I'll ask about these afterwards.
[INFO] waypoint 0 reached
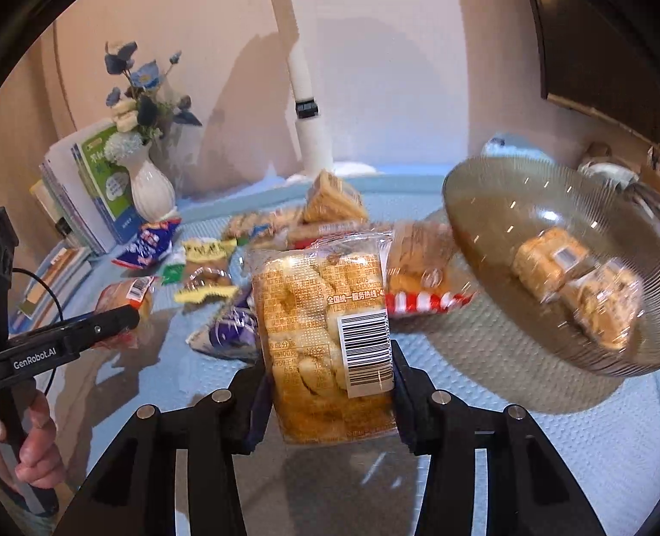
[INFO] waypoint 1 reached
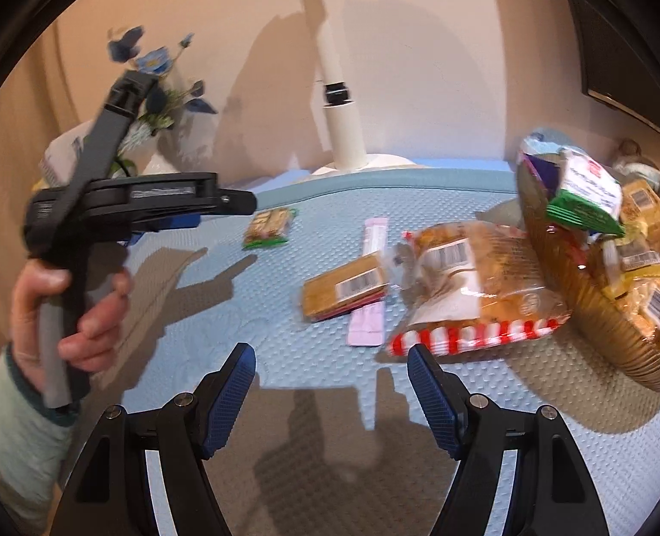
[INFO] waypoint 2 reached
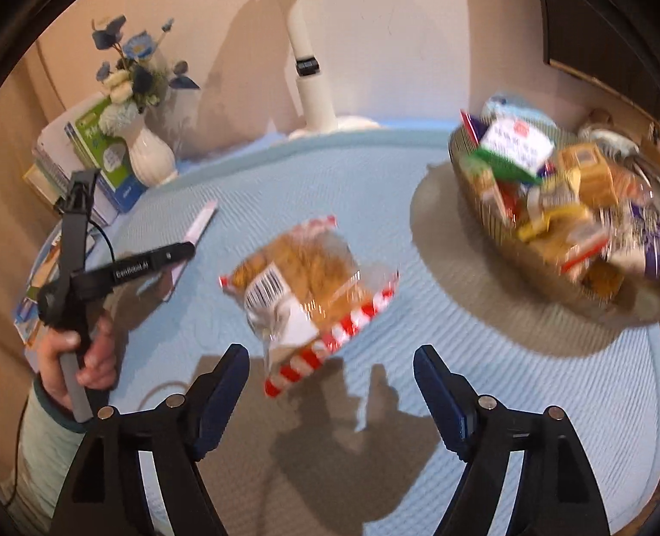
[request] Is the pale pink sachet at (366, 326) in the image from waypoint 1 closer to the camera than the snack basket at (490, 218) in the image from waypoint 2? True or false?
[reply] false
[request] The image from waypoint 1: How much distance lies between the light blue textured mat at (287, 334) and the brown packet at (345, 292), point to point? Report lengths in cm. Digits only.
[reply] 5.3
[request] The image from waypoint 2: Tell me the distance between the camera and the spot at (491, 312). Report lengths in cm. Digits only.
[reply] 16.1
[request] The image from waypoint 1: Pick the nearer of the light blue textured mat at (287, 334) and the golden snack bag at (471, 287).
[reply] golden snack bag
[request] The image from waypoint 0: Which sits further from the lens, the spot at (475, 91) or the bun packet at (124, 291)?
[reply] spot at (475, 91)
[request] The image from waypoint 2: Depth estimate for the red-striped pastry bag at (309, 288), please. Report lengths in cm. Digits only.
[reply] 15.1
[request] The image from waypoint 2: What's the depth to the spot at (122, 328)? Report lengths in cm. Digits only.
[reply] 22.5
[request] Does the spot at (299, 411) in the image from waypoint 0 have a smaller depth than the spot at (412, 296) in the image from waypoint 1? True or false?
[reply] true
